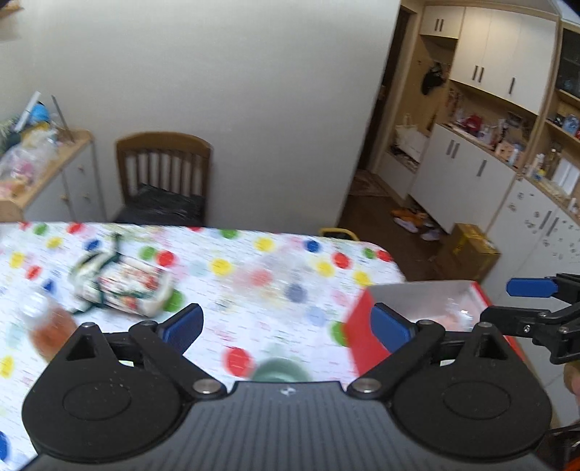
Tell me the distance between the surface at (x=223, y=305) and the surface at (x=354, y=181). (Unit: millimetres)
2641 mm
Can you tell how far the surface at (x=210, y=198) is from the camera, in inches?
49.3 in
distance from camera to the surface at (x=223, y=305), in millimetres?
442 mm
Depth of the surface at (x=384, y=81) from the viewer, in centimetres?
247.4 cm
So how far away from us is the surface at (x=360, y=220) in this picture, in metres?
2.233 m
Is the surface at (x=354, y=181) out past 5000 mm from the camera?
No
